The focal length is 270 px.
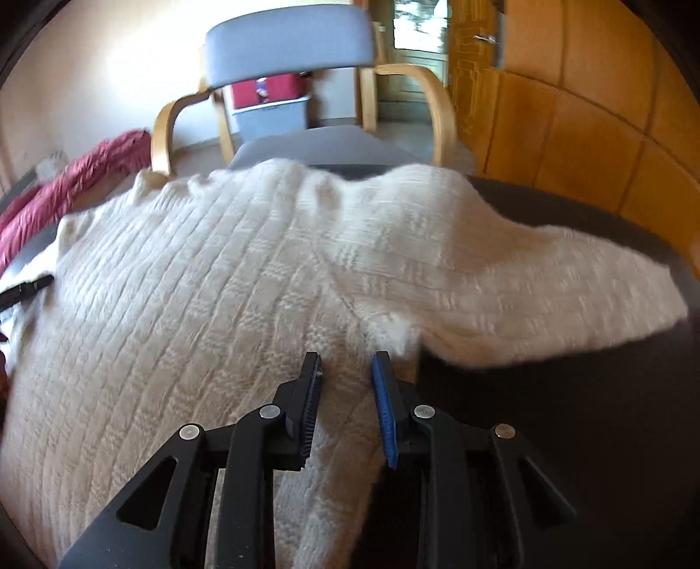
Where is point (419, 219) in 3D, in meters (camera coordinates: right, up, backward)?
(0.046, 0.045, -0.158)

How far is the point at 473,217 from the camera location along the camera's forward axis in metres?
0.158

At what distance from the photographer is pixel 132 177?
125.0cm

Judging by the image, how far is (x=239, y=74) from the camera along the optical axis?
19.19 inches

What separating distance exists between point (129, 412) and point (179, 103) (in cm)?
52.5

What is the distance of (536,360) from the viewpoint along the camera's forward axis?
120 millimetres

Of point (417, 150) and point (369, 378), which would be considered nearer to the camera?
point (369, 378)

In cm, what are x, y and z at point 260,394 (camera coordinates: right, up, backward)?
(-4.0, -4.8, -11.6)

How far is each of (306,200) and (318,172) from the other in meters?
0.041

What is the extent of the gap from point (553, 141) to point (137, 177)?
1064 mm

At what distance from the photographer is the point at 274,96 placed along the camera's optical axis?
1461 millimetres

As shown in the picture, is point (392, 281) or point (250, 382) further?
point (392, 281)

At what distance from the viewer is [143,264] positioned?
17.0 cm

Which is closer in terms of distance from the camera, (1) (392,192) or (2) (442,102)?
(1) (392,192)

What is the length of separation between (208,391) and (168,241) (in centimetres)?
14.1

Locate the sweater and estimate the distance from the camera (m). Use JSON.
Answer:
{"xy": [197, 284], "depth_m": 0.155}

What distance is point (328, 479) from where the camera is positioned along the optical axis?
92mm

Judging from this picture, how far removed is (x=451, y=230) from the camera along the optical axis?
0.157m
